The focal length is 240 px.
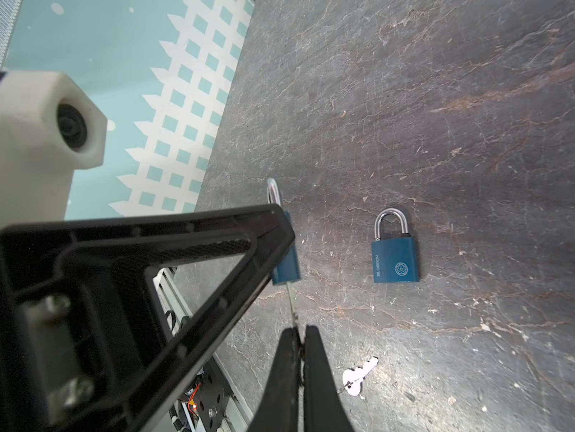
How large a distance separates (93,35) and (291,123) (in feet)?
1.492

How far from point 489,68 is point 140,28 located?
650mm

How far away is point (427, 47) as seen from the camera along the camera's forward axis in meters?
0.228

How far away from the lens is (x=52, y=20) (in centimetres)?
45.4

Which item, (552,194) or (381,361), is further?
(381,361)

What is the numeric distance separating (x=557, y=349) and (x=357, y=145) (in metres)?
0.216

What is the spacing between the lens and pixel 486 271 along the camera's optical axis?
166 mm

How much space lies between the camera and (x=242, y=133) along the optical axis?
19.31 inches

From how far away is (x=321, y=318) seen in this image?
264 millimetres

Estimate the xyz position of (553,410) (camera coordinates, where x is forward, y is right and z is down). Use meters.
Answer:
(0.133, 0.153, 0.104)

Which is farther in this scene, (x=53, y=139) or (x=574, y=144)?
(x=574, y=144)

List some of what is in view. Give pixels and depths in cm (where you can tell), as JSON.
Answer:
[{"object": "spare key", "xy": [359, 374], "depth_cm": 22.0}, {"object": "silver key", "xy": [290, 305]}]

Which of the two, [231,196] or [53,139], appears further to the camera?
[231,196]

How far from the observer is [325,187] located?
29.5 centimetres

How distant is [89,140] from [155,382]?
10.9cm

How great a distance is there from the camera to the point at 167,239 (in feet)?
0.266

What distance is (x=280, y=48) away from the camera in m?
0.446

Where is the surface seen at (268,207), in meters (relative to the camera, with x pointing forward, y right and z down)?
(0.088, -0.007, -0.003)
